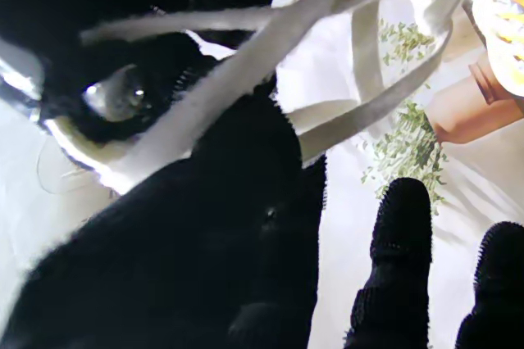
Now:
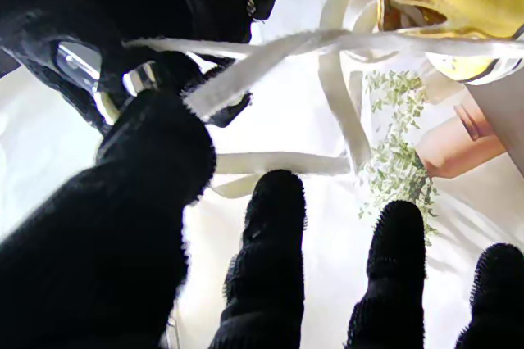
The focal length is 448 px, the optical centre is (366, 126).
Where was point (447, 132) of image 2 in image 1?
[460, 93]
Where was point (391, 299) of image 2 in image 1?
moved
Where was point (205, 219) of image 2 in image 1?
hidden
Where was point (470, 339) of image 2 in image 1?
on the gripper
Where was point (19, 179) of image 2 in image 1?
out of view
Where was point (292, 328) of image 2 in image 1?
on the gripper
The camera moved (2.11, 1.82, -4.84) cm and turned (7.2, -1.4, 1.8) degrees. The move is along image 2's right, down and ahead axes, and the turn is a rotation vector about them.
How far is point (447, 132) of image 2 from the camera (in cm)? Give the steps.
In image 1: (460, 93)
Lens distortion: small
Corrected for the turn = (460, 93) rotated by (-7.2, 1.4, -1.8) degrees = (471, 146)
Disparity in x = 471 - 447 = 24 px
Pixels from centre = 471 - 366 = 105 px
Depth = (focal length · move right - pixels from centre · move ahead) / disparity = (448 · 2.11 - 105 · (-4.84)) / 24 = (945.28 - (-508.2)) / 24 = 1453.48 / 24 = 60.6 cm
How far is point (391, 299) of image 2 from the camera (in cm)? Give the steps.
In image 1: it moved, so can't triangulate
Estimated depth ≈ 12.3 cm
